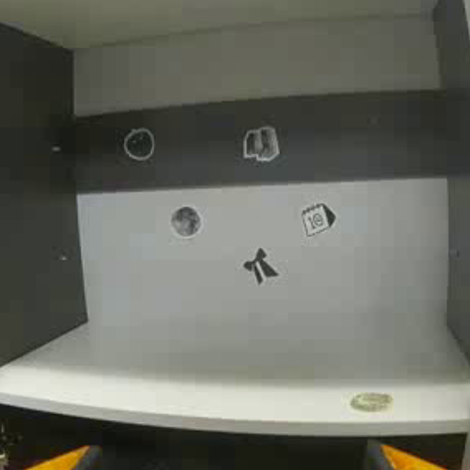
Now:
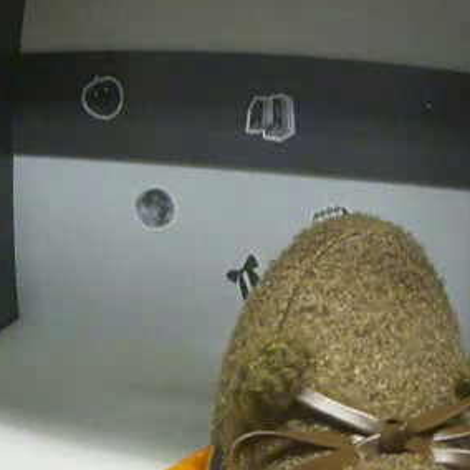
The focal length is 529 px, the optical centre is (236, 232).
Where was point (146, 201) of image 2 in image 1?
[179, 216]
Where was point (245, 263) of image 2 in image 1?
[257, 255]
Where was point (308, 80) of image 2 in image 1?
[285, 113]
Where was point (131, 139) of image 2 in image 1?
[163, 173]
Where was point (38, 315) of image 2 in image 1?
[104, 310]
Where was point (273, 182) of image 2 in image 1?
[270, 192]
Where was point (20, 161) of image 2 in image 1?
[82, 197]
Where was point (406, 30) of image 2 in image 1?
[349, 67]
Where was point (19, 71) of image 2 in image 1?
[74, 131]
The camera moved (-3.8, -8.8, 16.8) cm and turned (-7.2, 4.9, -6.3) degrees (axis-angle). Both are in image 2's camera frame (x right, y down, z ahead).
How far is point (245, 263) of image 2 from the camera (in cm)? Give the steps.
In image 1: (257, 255)
Lens distortion: too large to triangulate
Depth by eye ≈ 51.2 cm
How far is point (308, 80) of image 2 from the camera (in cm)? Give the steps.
In image 1: (285, 113)
Lens distortion: too large to triangulate
Depth by eye ≈ 46.5 cm
